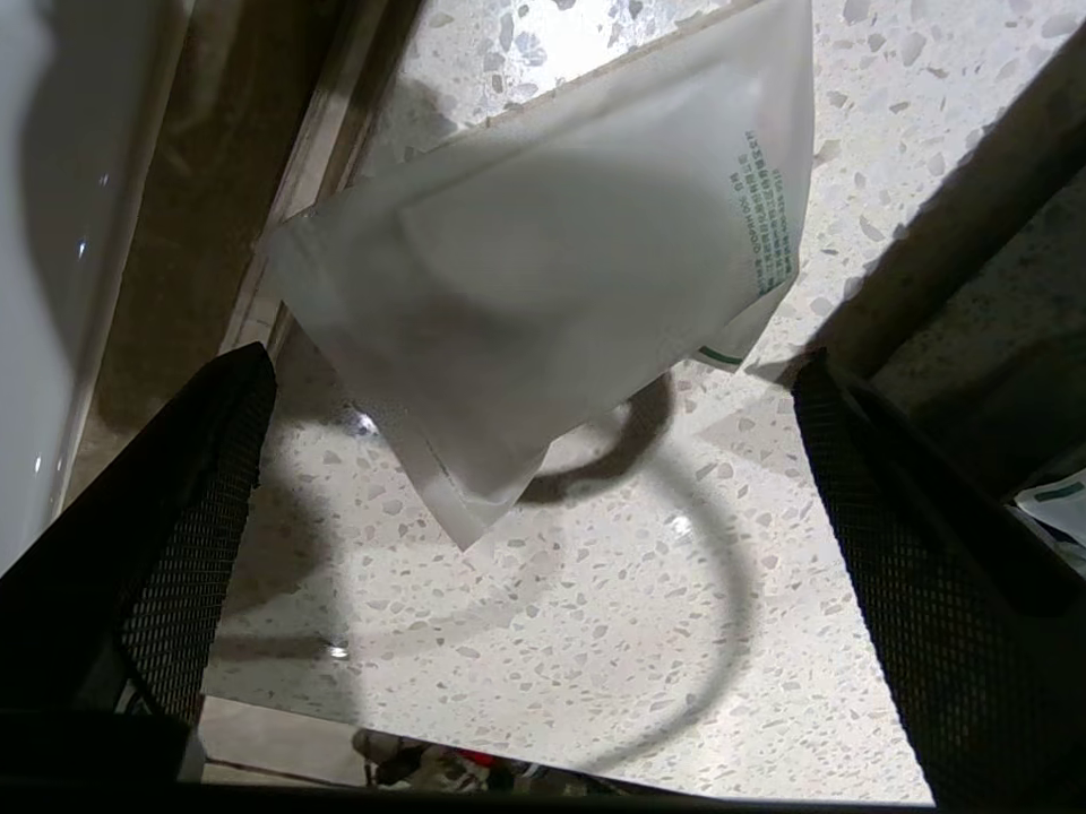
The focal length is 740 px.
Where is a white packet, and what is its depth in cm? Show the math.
Position in the image: (568, 250)
Endpoints: (356, 398), (811, 90)
Size in pixels = sqrt((811 - 356)**2 + (398 - 90)**2) = 549 px
Real size ~ 9.2 cm
Distance = focal length * real size / size in pixels = 740 * 9.2 / 549 = 12.4 cm
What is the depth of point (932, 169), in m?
0.131
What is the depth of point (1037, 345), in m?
0.152
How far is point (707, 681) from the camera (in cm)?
21.8
